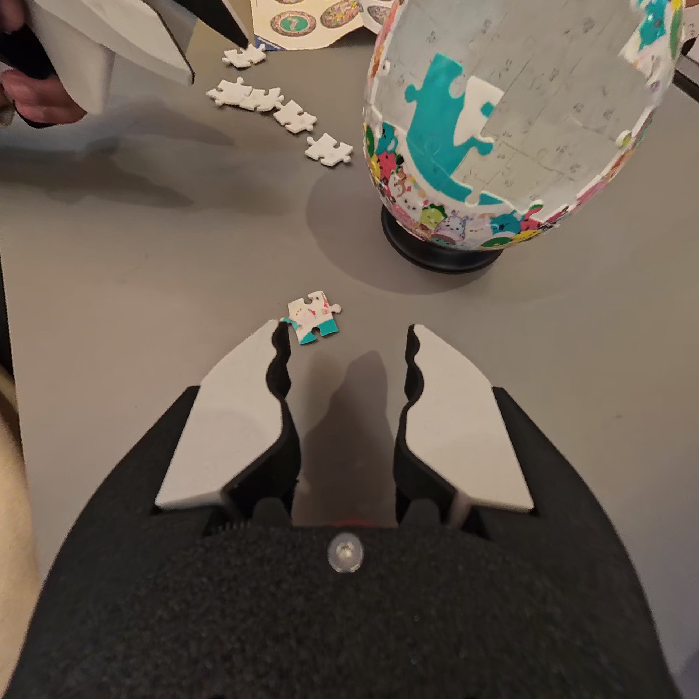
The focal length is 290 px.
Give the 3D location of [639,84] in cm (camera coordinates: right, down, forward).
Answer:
(9.7, -8.9, 9.9)

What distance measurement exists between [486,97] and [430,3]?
39 millimetres

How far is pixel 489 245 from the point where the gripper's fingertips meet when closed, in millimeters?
84

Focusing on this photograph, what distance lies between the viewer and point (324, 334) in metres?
0.175

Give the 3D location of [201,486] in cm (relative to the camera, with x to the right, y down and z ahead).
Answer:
(-3.1, 2.9, 6.2)

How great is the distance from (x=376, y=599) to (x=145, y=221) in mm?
249

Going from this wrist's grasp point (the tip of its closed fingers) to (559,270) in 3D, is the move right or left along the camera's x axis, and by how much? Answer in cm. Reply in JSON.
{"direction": "right", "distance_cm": 14.5}

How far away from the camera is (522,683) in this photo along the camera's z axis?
0.122 feet

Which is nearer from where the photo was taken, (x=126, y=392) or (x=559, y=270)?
(x=126, y=392)

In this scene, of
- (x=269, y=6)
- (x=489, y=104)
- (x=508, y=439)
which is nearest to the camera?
(x=508, y=439)

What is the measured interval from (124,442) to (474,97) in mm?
215

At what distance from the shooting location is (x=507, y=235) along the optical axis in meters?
0.139

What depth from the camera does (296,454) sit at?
7.9cm

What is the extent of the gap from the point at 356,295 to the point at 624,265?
0.622 ft

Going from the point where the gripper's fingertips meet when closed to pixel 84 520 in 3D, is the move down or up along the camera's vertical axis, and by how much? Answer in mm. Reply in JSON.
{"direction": "down", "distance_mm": 43}

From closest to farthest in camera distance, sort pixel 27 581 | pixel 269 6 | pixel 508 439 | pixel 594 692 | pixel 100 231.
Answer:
pixel 594 692
pixel 508 439
pixel 27 581
pixel 100 231
pixel 269 6

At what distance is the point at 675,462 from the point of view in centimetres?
15.9

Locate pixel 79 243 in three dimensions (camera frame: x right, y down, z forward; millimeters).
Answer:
(-178, -70, 194)

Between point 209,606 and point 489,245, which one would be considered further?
point 489,245

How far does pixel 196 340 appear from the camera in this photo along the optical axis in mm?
173

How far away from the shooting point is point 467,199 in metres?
0.124

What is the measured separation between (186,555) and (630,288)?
0.274m

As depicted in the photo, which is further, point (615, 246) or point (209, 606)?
point (615, 246)

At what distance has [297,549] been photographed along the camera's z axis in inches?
1.94

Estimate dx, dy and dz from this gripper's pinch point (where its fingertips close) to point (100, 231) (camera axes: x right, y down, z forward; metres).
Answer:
(-0.167, -0.069, 0.055)

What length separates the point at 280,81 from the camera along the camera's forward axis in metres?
0.262

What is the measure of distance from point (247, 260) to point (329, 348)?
0.274 feet
